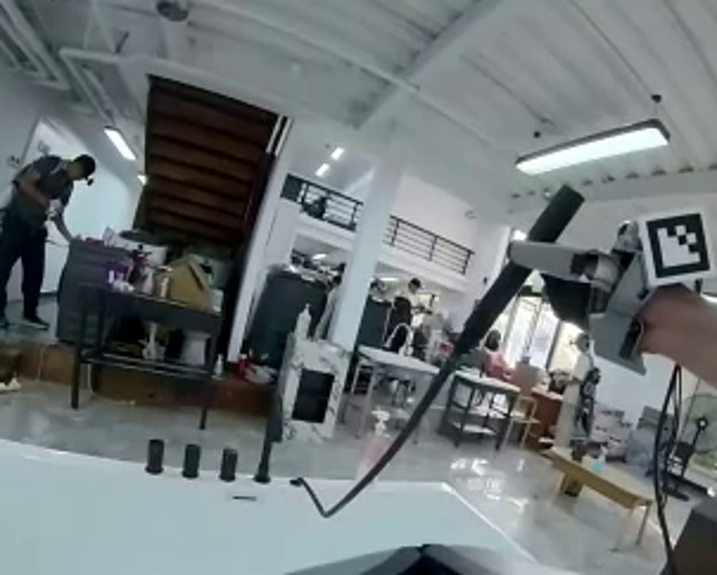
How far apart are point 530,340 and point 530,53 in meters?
4.309

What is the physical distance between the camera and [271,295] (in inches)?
132.30

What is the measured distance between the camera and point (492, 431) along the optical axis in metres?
3.873

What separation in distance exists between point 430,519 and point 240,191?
4.194 metres

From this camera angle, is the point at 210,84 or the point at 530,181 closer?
the point at 210,84

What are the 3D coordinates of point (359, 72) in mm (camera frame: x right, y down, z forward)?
(-24, -1707, 2781)

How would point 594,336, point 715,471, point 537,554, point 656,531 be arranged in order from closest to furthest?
point 594,336 → point 537,554 → point 656,531 → point 715,471

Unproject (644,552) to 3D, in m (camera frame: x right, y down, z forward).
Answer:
(2.142, 1.897, 1.688)

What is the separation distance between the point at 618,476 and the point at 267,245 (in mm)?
4318

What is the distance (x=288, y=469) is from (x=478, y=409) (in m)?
2.649

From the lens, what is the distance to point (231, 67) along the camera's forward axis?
2931 millimetres

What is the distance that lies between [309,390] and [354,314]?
0.842 meters

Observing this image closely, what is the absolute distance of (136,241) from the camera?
11.577ft

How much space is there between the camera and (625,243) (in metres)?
0.277

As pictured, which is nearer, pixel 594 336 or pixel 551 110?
pixel 594 336

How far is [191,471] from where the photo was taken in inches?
33.38

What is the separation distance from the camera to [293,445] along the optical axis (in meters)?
2.601

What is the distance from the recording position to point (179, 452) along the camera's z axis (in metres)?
2.022

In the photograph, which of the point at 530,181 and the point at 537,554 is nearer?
the point at 537,554

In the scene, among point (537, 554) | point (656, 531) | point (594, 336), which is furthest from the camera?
point (656, 531)

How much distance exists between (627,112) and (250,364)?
11.581 ft

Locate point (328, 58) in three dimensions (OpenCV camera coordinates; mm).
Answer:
(-259, -1779, 2701)

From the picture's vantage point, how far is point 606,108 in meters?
2.066
